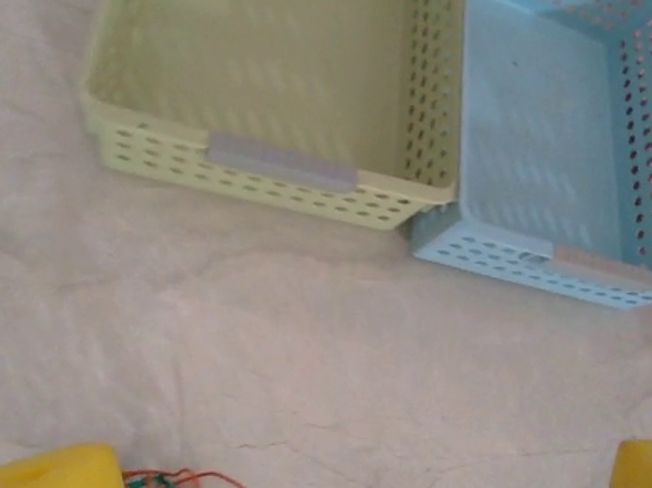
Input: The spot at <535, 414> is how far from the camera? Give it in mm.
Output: Roughly 403 mm.
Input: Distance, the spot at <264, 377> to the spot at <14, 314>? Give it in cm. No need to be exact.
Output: Roughly 14 cm.
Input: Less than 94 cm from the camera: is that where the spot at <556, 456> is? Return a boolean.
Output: True
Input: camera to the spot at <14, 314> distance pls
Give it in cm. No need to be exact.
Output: Roughly 32 cm.
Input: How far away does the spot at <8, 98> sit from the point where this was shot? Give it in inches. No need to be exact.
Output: Roughly 14 in.
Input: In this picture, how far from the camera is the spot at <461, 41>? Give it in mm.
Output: Roughly 381 mm.
